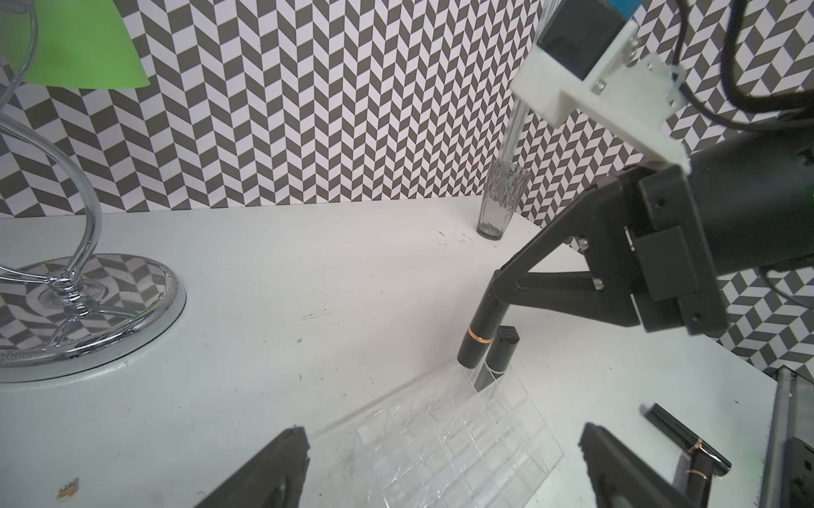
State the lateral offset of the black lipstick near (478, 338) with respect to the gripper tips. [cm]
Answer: It's 4.0 cm right.
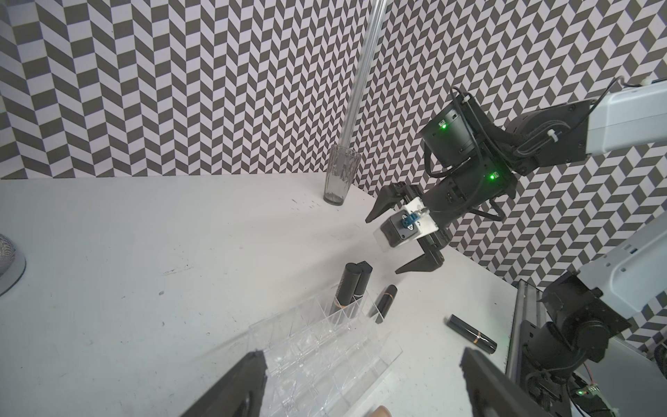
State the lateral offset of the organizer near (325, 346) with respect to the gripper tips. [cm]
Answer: It's 3.4 cm left.
